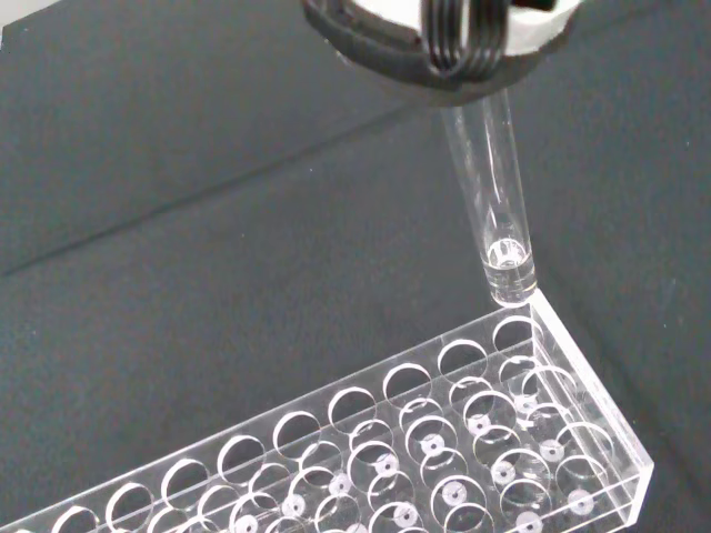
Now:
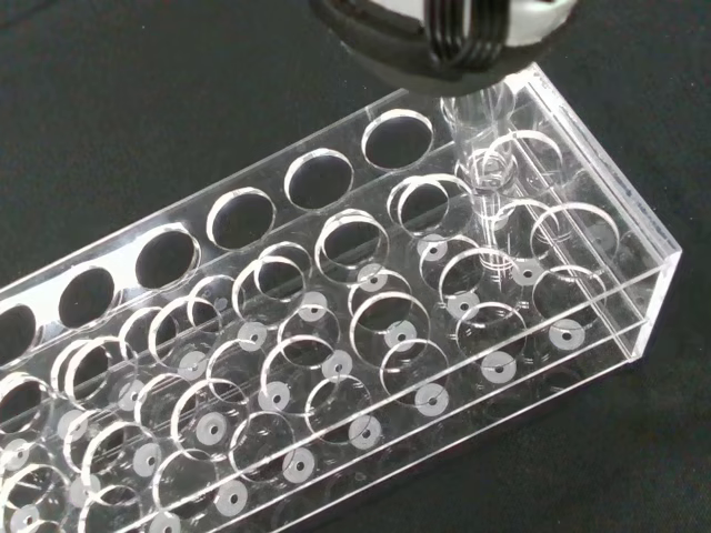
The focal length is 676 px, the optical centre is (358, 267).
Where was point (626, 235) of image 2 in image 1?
[618, 450]
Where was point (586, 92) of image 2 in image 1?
[598, 307]
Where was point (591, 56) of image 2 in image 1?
[602, 278]
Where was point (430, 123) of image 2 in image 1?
[484, 349]
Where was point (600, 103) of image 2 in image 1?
[609, 317]
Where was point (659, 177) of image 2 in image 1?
[653, 381]
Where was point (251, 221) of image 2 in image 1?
hidden
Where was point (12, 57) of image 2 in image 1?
[151, 236]
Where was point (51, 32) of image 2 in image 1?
[183, 218]
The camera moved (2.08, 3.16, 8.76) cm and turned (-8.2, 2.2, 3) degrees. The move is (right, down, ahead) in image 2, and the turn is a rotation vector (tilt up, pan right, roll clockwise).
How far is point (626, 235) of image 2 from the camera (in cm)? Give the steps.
Same point in image 1: (618, 450)
Lens distortion: small
Without the rotation = (618, 450) rotated by (8.2, -2.2, -3) degrees = (589, 335)
Shift in y = 335 - 235 = 100 px
Pixels from centre = 335 - 267 = 68 px
Depth = (focal length * move down - pixels from centre * move ahead) / shift = (676 * 3.16 - 68 * 8.76) / 100 = (2136.16 - 595.68) / 100 = 1540.48 / 100 = 15.4 cm
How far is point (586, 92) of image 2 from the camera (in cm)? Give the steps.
Same point in image 1: (598, 307)
Lens distortion: small
Without the rotation = (598, 307) rotated by (8.2, -2.2, -3) degrees = (569, 198)
Shift in y = 198 - 92 = 106 px
Pixels from centre = 198 - 267 = -69 px
Depth = (focal length * move down - pixels from centre * move ahead) / shift = (676 * 3.16 - (-69) * 8.76) / 106 = (2136.16 - (-604.44)) / 106 = 2740.6 / 106 = 25.9 cm
